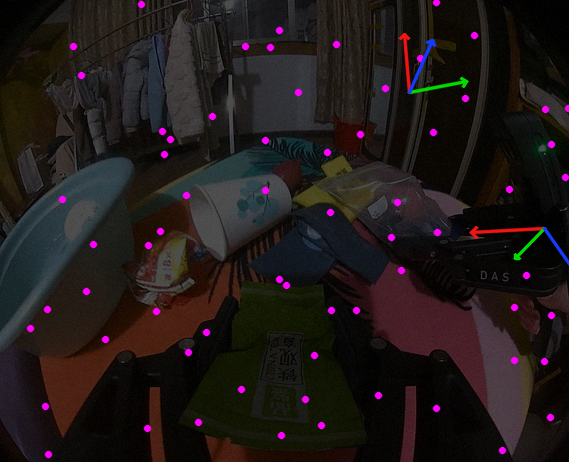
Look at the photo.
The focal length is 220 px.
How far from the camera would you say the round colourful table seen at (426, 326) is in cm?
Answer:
14.6 centimeters.
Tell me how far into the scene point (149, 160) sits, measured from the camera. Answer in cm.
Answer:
189.4 centimeters.
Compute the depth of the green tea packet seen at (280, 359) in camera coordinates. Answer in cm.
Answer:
8.0 centimeters.
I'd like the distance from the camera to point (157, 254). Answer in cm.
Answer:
14.7 centimeters.
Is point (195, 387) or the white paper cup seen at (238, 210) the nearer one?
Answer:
Point (195, 387).
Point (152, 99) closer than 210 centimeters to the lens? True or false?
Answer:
True.
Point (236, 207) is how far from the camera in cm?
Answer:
17.5 centimeters.
